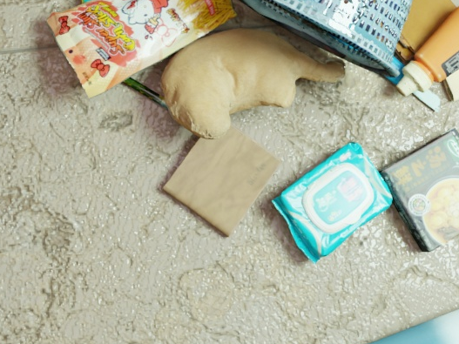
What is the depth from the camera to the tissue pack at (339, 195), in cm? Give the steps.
Opposite edges: (290, 233), (377, 170)
True span parallel to the image plane ≈ 13.0 cm
Span in pixels = √((377 - 290)² + (233 - 170)²) = 107 px
Focal length ≈ 800 px
Distance = focal length · true span / span in pixels = 800 · 13.0 / 107 = 97.2 cm
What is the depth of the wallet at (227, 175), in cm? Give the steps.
Opposite edges: (249, 138), (195, 213)
True span parallel to the image plane ≈ 11.2 cm
Span in pixels = √((249 - 195)² + (213 - 138)²) = 92 px
Distance = focal length · true span / span in pixels = 800 · 11.2 / 92 = 97.4 cm
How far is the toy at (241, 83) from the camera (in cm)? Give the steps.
Opposite edges: (186, 129), (339, 61)
True span parallel to the image plane ≈ 20.2 cm
Span in pixels = √((339 - 186)² + (129 - 61)²) = 167 px
Distance = focal length · true span / span in pixels = 800 · 20.2 / 167 = 96.8 cm
